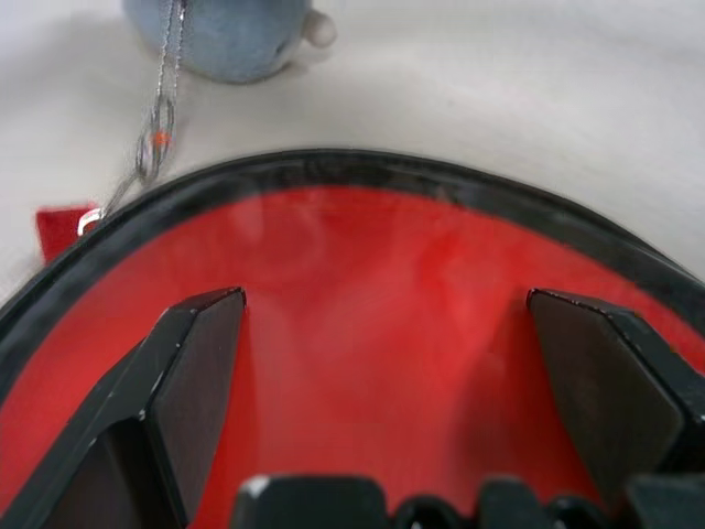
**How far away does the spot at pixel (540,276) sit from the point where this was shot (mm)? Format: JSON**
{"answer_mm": 115}

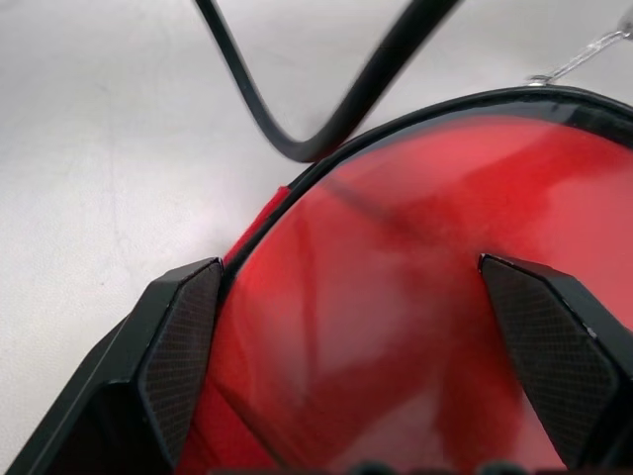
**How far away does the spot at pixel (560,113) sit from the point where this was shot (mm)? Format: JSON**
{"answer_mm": 122}

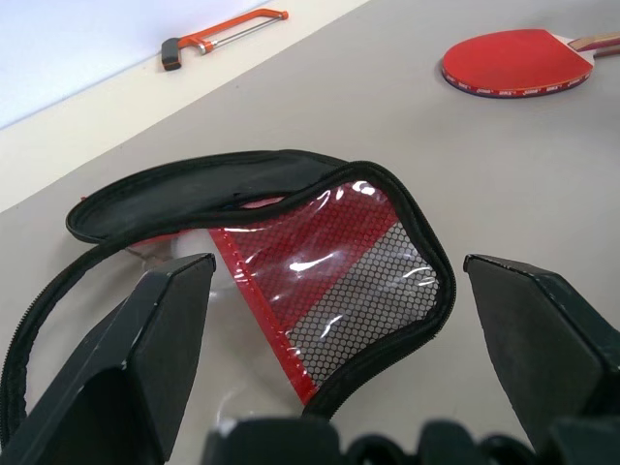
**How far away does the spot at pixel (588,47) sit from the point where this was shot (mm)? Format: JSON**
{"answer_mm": 365}

